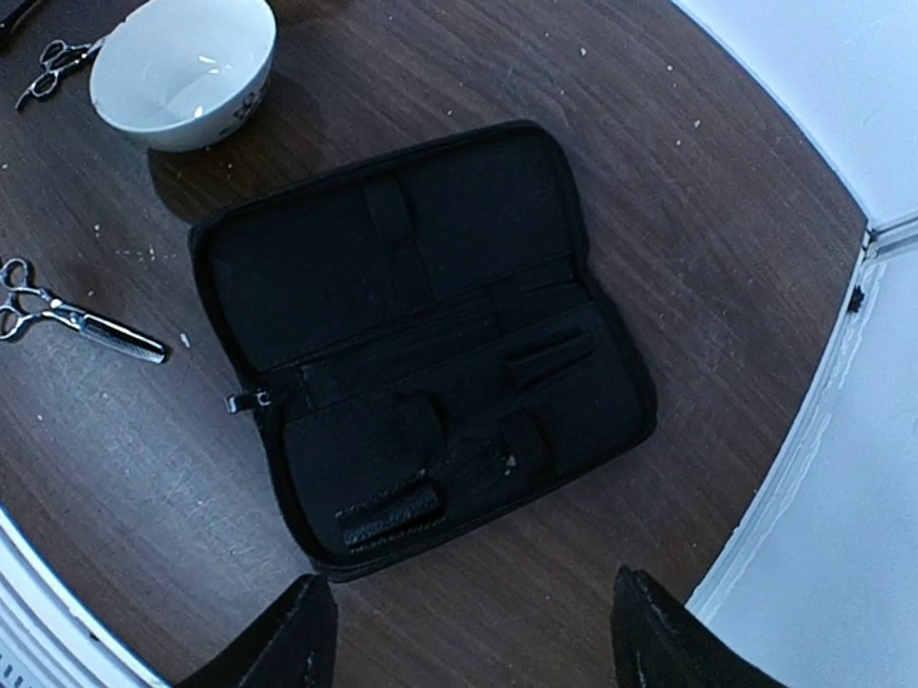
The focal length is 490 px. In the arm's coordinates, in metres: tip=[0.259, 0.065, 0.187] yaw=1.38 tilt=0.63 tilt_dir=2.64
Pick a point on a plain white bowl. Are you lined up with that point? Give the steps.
Plain white bowl: pixel (182, 68)
Going straight down, the gripper lands at: (406, 499)
Gap right in the picture ≈ -0.161 m
Gap up in the picture ≈ 0.265 m
Picture right, in the arm's axes = (cos(yaw), sin(yaw)) = (cos(1.38), sin(1.38)) = (0.190, 0.982)
Picture up, in the arm's axes = (-sin(yaw), cos(yaw)) = (-0.982, 0.190)
Move = gap right · picture right + gap up · picture up = -0.161 · (0.190, 0.982) + 0.265 · (-0.982, 0.190) = (-0.291, -0.108) m
Goal = tip + move = (0.259, 0.065) + (-0.291, -0.108) = (-0.032, -0.043) m
Length of the move = √((-0.291)² + (-0.108)²) = 0.310 m
Lined up (within 0.02 m)? 0.310 ≥ 0.02, so no
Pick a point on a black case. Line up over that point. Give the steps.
Black case: pixel (438, 364)
Going straight down, the gripper lands at: (406, 499)
Gap right in the picture ≈ 0.019 m
Gap up in the picture ≈ 0.073 m
Picture right, in the arm's axes = (cos(yaw), sin(yaw)) = (cos(1.38), sin(1.38)) = (0.190, 0.982)
Picture up, in the arm's axes = (-sin(yaw), cos(yaw)) = (-0.982, 0.190)
Move = gap right · picture right + gap up · picture up = 0.019 · (0.190, 0.982) + 0.073 · (-0.982, 0.190) = (-0.068, 0.033) m
Goal = tip + move = (0.259, 0.065) + (-0.068, 0.033) = (0.191, 0.098) m
Length of the move = √((-0.068)² + 0.033²) = 0.076 m
Already lined up (within 0.02 m)? 0.076 ≥ 0.02, so no
